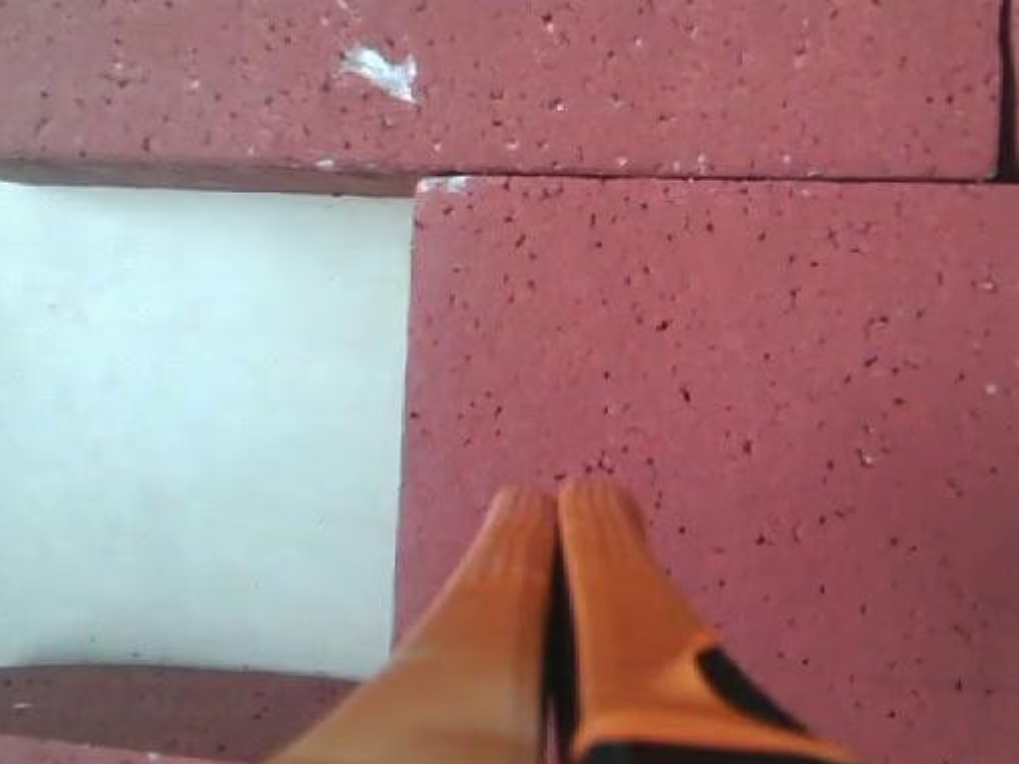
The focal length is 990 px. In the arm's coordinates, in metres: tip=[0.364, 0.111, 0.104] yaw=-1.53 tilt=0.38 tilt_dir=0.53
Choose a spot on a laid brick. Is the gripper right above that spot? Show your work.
Laid brick: at (901, 416)
Where the gripper would land: (627, 452)
Gap right in the picture ≈ 0.051 m
Gap up in the picture ≈ 0.009 m
Picture right, in the arm's axes = (cos(yaw), sin(yaw)) = (cos(-1.53), sin(-1.53)) = (0.041, -0.999)
Picture up, in the arm's axes = (-sin(yaw), cos(yaw)) = (0.999, 0.041)
Move = gap right · picture right + gap up · picture up = 0.051 · (0.041, -0.999) + 0.009 · (0.999, 0.041) = (0.011, -0.051) m
Goal = tip + move = (0.364, 0.111) + (0.011, -0.051) = (0.375, 0.060) m
Length of the move = √(0.011² + (-0.051)²) = 0.052 m
Lined up (within 0.02 m)? 0.052 ≥ 0.02, so no
